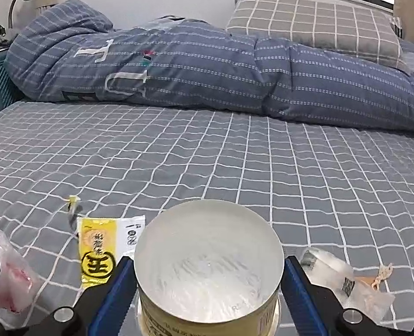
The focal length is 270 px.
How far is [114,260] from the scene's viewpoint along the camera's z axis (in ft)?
0.89

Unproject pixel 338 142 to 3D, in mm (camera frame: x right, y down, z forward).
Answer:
(321, -67, 610)

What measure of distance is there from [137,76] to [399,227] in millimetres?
731

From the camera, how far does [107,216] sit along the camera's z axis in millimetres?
346

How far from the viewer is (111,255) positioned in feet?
0.91

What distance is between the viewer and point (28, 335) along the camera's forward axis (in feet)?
0.19

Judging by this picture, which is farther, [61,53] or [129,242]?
[61,53]

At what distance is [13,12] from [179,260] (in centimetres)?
163.1

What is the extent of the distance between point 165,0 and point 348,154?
100.0 centimetres

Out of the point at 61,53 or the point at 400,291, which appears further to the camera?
the point at 61,53

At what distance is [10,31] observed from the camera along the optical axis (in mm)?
895

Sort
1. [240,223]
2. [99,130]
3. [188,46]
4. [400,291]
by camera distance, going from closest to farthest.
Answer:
1. [240,223]
2. [400,291]
3. [99,130]
4. [188,46]

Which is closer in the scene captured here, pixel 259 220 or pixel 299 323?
pixel 299 323

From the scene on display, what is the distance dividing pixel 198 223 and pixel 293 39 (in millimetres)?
825

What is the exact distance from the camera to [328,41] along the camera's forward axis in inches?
28.65

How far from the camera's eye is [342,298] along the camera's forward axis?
7.93 inches

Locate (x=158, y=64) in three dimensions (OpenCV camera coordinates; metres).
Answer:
(-0.134, -0.293, 0.714)

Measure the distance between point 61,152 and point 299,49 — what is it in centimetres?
65.4

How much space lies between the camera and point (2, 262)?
14.5 centimetres

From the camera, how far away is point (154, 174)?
0.45 meters

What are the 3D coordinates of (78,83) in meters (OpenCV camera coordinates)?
(-0.427, -0.289, 0.801)

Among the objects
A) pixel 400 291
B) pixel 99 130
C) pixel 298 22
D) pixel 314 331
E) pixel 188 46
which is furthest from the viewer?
pixel 298 22

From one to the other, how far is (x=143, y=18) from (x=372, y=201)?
115.6cm
